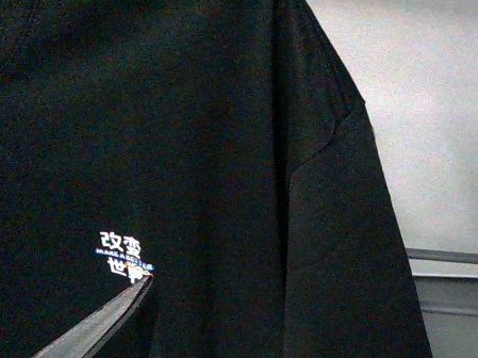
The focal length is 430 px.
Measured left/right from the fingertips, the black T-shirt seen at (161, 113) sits 3.2 inches to the left.
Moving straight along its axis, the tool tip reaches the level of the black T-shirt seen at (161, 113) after 6.3 inches.
